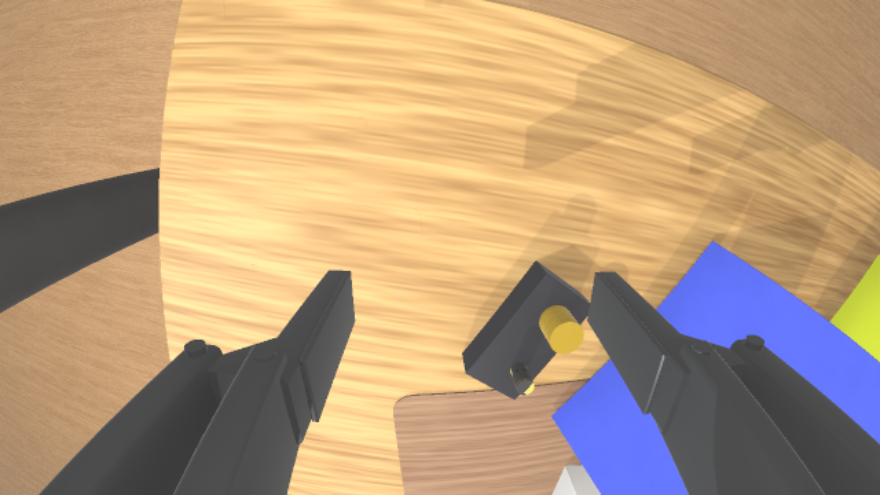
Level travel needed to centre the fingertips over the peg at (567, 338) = 61 millimetres
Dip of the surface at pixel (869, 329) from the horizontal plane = 90 degrees
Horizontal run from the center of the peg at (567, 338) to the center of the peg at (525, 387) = 31 millimetres
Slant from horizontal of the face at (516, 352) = 0 degrees
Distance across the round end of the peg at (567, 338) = 16 millimetres
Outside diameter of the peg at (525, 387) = 9 millimetres
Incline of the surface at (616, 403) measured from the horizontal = 72 degrees
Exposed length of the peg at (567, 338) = 18 millimetres
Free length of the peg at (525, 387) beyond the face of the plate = 16 millimetres
